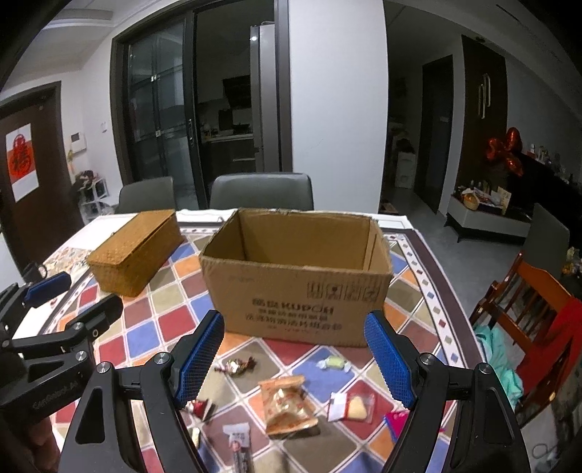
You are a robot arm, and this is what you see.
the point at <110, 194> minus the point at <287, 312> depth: 131 cm
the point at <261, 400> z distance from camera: 24 cm
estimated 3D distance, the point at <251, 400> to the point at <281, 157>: 134 cm
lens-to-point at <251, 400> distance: 24 cm
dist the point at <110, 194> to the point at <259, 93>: 167 cm
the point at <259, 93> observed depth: 130 cm
